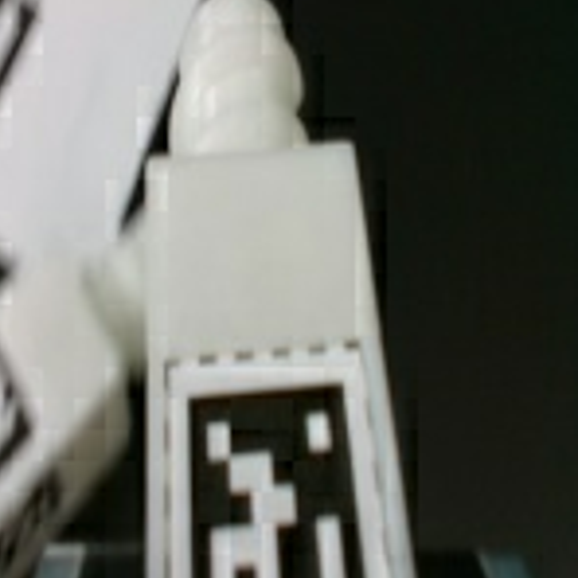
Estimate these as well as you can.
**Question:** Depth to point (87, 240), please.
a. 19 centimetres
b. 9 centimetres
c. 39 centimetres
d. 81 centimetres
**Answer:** a.

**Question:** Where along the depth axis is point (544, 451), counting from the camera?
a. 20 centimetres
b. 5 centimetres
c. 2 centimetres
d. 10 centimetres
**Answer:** a.

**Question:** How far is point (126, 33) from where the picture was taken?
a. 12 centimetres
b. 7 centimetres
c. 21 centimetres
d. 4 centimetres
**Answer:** c.

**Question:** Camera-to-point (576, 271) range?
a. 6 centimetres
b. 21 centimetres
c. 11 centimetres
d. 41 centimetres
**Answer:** b.

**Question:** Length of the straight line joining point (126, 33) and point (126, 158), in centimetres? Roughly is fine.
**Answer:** 3 centimetres

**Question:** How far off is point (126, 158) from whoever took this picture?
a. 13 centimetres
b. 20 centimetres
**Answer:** b.

